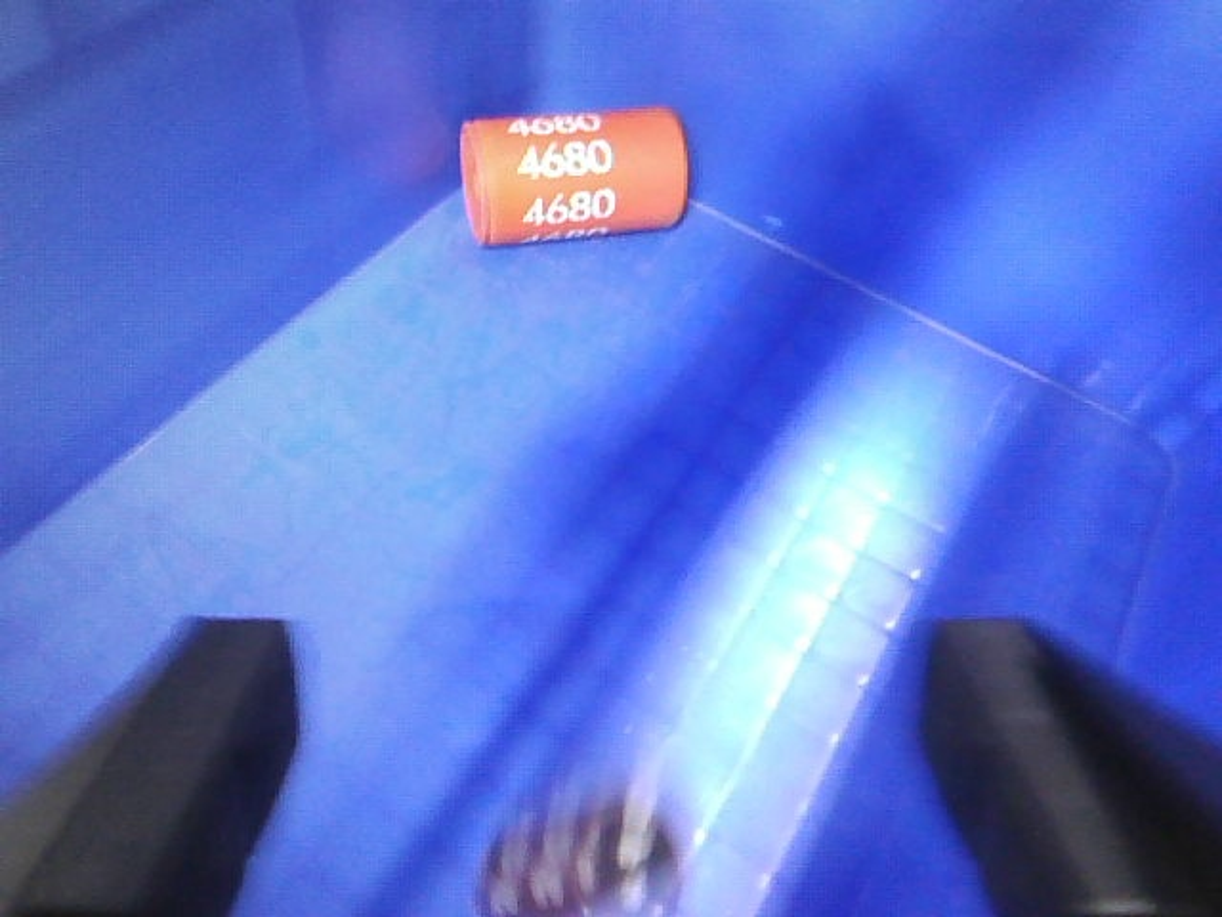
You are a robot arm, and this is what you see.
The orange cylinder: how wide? about 0.050 m
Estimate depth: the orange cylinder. about 0.387 m
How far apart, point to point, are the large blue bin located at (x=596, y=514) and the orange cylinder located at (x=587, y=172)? about 0.148 m
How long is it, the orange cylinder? about 0.089 m
